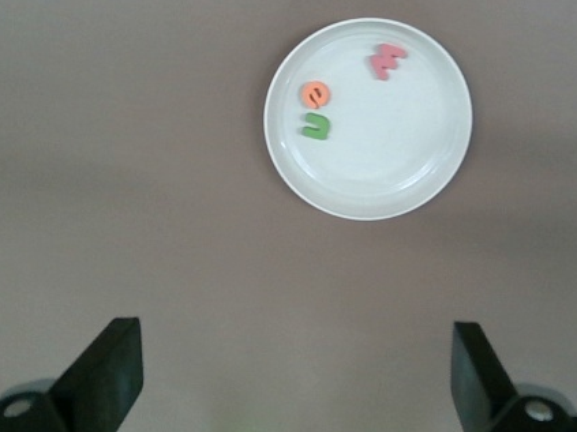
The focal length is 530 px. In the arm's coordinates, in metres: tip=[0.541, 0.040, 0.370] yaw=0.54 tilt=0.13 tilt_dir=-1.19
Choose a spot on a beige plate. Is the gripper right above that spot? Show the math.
Beige plate: at (393, 161)
Going straight down, the gripper lands at: (328, 112)
Offset right in the image ≈ 0.065 m
Offset up in the image ≈ -0.051 m
Image right, in the arm's axes = (cos(yaw), sin(yaw)) = (cos(0.54), sin(0.54)) = (0.858, 0.514)
Image up, in the arm's axes = (-sin(yaw), cos(yaw)) = (-0.514, 0.858)
Move = offset right * image right + offset up * image up = 0.065 * (0.858, 0.514) + (-0.051) * (-0.514, 0.858) = (0.082, -0.010) m
New position = tip + move = (0.541, 0.040) + (0.082, -0.010) = (0.623, 0.030) m
Length of the move = sqrt(0.082^2 + (-0.010)^2) = 0.083 m
Lined up (within 0.02 m)? 0.083 >= 0.02, so no
